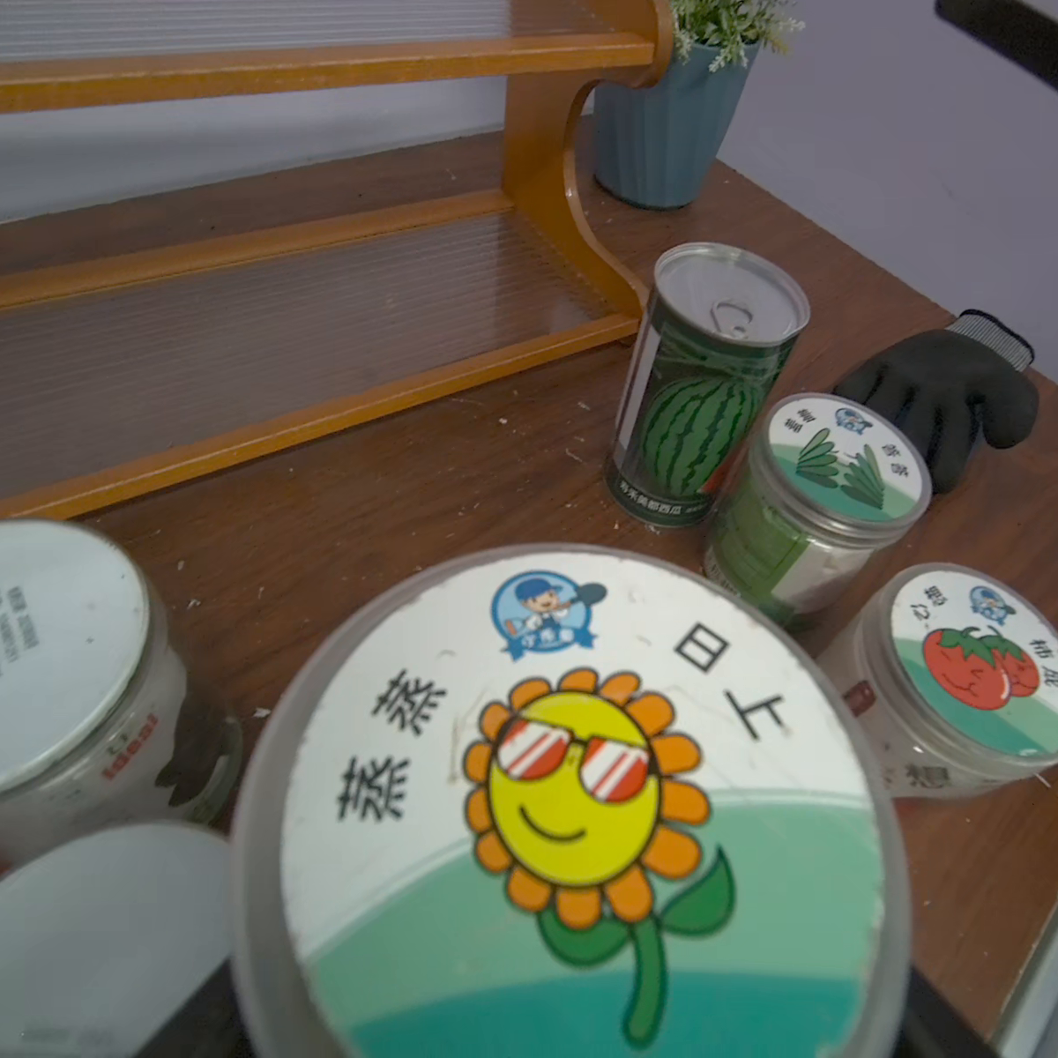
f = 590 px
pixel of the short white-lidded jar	(81, 935)
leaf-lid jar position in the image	(837, 458)
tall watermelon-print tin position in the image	(712, 384)
